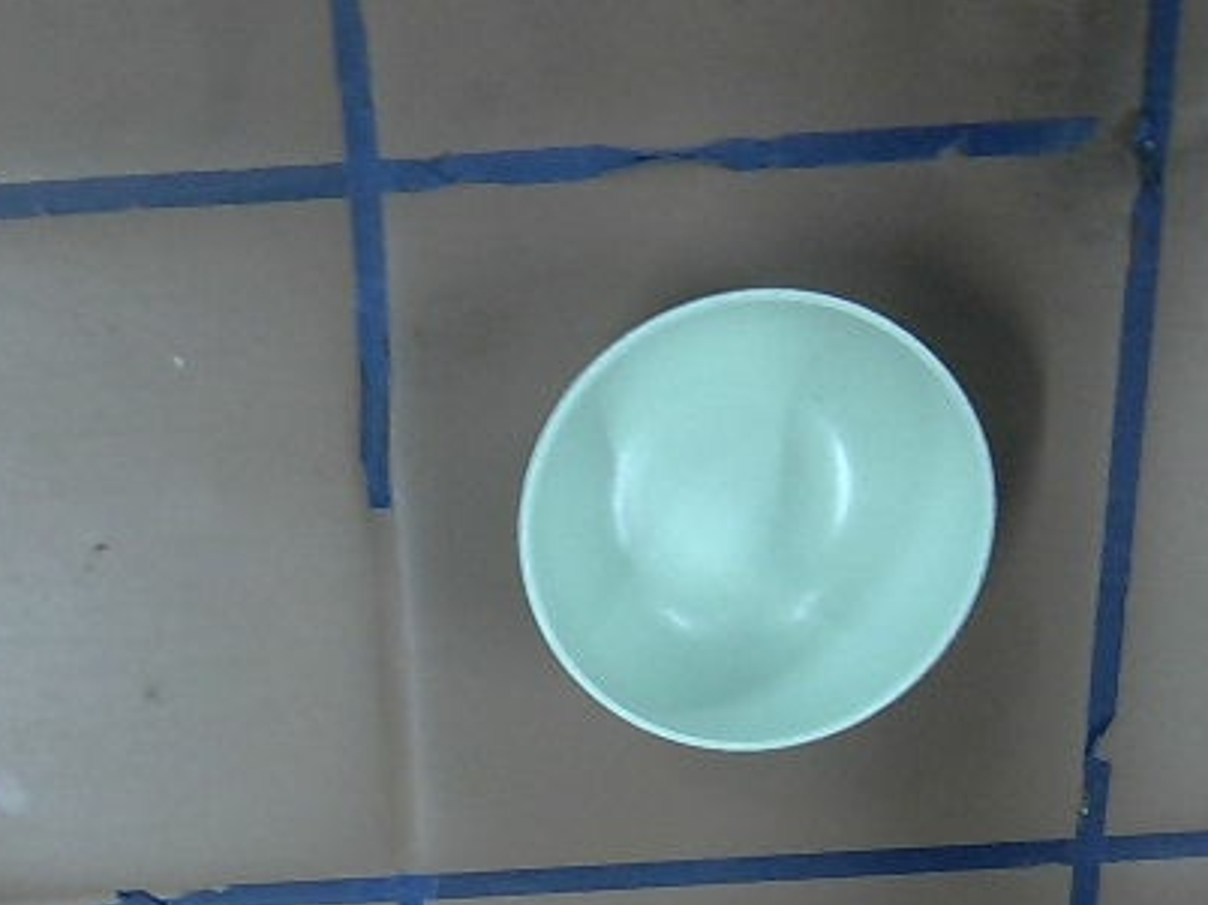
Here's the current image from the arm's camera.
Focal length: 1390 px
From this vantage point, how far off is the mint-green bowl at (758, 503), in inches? approximately 17.6 in
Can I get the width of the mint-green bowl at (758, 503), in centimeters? approximately 13.6 cm
